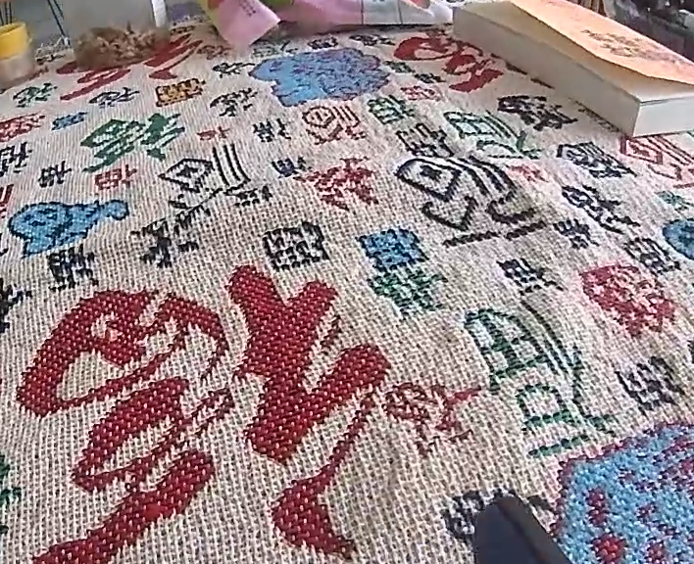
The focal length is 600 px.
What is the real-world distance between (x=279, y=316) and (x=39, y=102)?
0.301m

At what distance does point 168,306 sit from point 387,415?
91 millimetres

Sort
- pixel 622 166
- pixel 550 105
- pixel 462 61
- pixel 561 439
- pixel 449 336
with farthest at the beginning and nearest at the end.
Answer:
pixel 462 61
pixel 550 105
pixel 622 166
pixel 449 336
pixel 561 439

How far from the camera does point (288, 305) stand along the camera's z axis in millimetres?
214

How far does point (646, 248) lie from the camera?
0.797 feet

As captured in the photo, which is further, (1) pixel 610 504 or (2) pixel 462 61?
(2) pixel 462 61

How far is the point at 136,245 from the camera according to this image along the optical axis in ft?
0.754

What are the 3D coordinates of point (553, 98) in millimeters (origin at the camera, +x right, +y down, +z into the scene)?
(135, -117, 360)

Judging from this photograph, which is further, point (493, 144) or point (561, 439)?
point (493, 144)

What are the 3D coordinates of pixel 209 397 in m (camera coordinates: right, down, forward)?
(-0.042, 0.036, 0.181)

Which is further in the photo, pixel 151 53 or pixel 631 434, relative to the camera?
pixel 151 53

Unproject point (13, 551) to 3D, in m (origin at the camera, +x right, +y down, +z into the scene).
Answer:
(-0.089, 0.074, 0.134)

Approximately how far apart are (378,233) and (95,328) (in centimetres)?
11.6

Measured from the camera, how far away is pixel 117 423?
0.171 metres

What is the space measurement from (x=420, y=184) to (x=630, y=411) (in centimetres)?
13.0

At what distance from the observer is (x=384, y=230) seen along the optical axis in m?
0.245

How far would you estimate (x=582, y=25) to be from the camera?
39.2 centimetres

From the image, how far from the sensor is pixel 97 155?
1.015 ft

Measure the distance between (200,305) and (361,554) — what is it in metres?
0.110

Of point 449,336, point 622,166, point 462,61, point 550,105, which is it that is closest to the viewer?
point 449,336

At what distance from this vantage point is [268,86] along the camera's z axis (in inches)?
14.50

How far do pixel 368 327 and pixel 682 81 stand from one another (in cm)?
27.4

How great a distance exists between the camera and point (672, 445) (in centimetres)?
16.7
